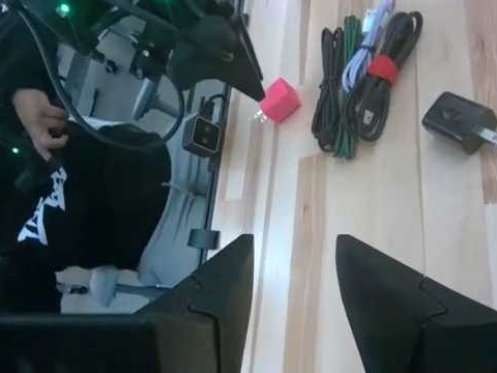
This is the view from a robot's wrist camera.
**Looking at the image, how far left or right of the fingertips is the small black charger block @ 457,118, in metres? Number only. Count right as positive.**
0.133

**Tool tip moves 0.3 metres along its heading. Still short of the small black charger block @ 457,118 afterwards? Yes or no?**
No

